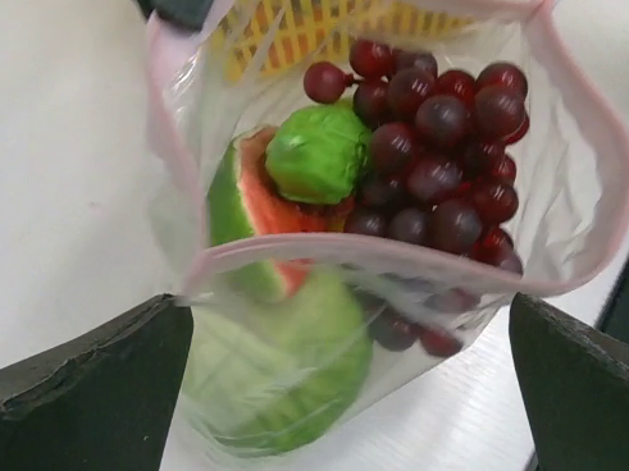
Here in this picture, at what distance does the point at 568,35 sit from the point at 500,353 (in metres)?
0.320

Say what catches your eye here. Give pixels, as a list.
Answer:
- pink zipper [586,119]
- pale green cabbage [283,364]
- watermelon slice [242,201]
- small green ball [319,154]

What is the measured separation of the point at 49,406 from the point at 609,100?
524mm

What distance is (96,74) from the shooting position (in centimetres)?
53.3

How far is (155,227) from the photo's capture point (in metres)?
0.464

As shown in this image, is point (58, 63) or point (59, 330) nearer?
point (59, 330)

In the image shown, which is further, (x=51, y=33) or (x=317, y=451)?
(x=51, y=33)

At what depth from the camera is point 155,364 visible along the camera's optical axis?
127 millimetres

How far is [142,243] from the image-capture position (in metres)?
0.459

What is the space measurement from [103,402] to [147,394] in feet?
0.072

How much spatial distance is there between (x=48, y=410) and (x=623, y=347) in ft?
0.328

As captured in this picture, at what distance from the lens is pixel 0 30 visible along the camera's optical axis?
567 millimetres

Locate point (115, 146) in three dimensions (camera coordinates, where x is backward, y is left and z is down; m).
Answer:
(-0.498, 0.179, -0.079)

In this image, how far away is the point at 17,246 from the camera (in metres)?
0.468

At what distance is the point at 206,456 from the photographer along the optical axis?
1.281ft

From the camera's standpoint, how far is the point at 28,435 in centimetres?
7.9

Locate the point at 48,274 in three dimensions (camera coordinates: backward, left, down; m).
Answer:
(-0.456, 0.219, 0.032)

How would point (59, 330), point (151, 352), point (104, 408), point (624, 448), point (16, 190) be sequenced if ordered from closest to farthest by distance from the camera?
point (624, 448) → point (104, 408) → point (151, 352) → point (59, 330) → point (16, 190)
